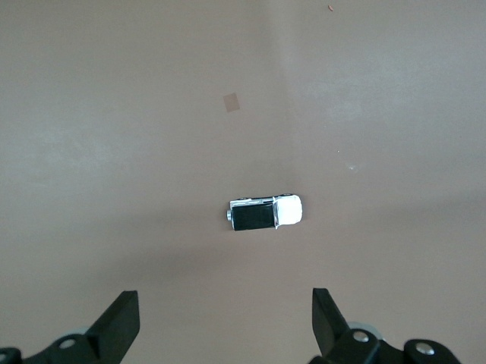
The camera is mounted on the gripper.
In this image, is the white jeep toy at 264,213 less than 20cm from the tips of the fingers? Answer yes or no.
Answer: no
